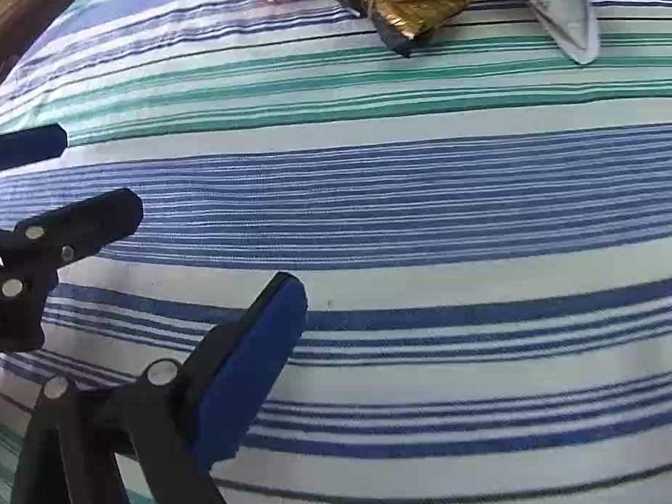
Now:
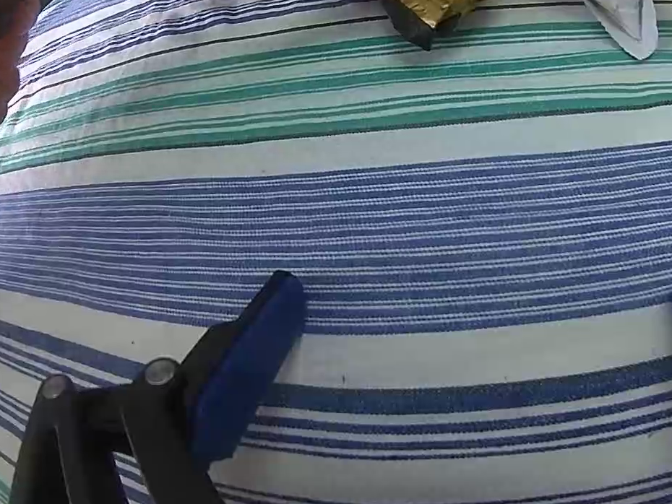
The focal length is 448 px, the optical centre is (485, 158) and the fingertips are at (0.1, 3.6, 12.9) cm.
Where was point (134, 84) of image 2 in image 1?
[155, 81]
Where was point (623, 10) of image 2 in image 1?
[570, 25]
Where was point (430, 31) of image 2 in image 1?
[409, 42]
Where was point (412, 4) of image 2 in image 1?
[394, 21]
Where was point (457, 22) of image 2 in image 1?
[432, 36]
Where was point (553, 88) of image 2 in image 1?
[508, 87]
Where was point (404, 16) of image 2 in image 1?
[388, 31]
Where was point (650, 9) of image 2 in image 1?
[593, 24]
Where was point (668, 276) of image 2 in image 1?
[594, 230]
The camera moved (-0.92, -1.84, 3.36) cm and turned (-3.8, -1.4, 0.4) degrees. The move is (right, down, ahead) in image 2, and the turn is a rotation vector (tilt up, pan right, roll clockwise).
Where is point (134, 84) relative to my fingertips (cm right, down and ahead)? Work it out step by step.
Same point in image 1: (155, 81)
Lens distortion: too large to triangulate
Depth by eye ≈ 16.3 cm
Right of the camera ≈ -16.8 cm
Down from the camera ≈ -3.5 cm
From the fingertips = (right, down, depth) − fingertips = (-16.8, -3.5, 16.3) − (0.1, 3.6, 12.9) = (-16.9, -7.1, 3.4) cm
Is that point where the fingertips would close? no
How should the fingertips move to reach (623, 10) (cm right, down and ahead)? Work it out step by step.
Same point in image 1: (570, 25)
Lens distortion: too large to triangulate
Depth by eye ≈ 15.7 cm
Right of the camera ≈ 5.2 cm
Down from the camera ≈ -5.6 cm
From the fingertips = (right, down, depth) − fingertips = (5.2, -5.6, 15.7) − (0.1, 3.6, 12.9) = (5.1, -9.2, 2.8) cm
Is that point where the fingertips would close? no
